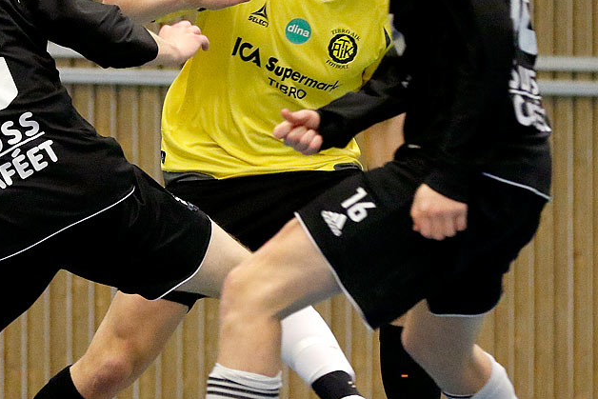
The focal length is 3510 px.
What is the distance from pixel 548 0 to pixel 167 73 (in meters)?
2.32

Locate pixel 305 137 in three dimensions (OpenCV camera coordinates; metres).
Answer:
(0.01, -0.13, 7.45)

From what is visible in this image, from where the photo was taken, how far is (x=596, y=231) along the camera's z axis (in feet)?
61.5

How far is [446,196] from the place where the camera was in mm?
7004

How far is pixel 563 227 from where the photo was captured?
18627 millimetres

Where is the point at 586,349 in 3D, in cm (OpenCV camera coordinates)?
(152, 79, 1859)

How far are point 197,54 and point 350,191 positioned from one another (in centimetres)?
301

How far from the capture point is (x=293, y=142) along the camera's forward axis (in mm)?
7452

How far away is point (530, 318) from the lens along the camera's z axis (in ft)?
60.4

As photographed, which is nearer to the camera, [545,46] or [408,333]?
[408,333]

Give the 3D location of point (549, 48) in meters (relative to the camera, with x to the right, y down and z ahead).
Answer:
(1.33, -0.80, 18.65)

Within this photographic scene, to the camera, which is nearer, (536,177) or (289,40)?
(536,177)

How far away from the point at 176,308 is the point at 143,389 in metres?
7.69

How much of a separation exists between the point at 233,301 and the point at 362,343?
10.4 meters

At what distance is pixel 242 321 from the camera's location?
7307 mm

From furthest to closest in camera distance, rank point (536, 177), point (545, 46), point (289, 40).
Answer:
point (545, 46)
point (289, 40)
point (536, 177)

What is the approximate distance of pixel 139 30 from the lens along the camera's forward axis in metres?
8.60

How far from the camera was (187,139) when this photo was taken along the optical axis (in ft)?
33.1

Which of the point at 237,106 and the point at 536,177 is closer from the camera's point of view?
the point at 536,177

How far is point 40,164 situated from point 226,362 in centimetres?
126

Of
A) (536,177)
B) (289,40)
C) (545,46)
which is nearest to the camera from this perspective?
(536,177)

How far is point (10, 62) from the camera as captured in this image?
8.50m

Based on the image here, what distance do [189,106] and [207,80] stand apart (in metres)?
0.11
